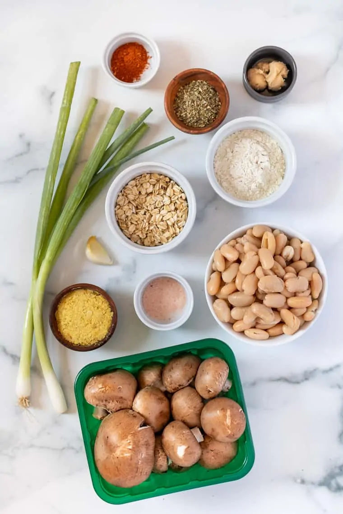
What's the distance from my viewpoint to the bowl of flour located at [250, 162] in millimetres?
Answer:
812
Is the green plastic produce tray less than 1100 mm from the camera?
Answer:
Yes
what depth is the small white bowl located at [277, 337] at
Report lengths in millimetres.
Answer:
783
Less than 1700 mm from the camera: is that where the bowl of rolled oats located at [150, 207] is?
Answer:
Yes
